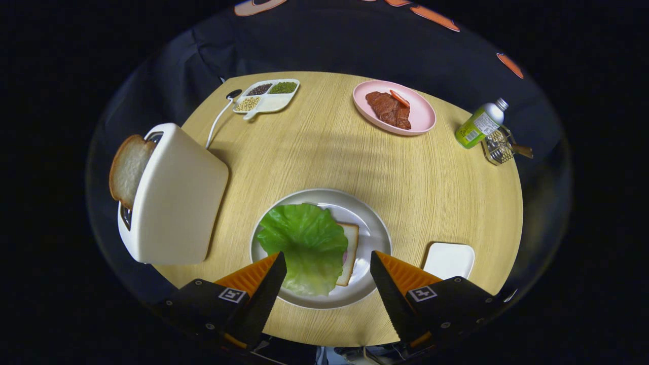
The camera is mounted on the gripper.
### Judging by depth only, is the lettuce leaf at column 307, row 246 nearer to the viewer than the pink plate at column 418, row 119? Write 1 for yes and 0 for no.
1

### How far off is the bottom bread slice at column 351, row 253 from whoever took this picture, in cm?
21.9 cm

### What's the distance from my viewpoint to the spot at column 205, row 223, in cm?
20.9 cm

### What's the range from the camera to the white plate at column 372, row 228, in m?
0.232 m

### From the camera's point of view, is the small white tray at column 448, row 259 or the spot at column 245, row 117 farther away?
the spot at column 245, row 117

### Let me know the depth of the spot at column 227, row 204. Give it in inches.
10.2 in

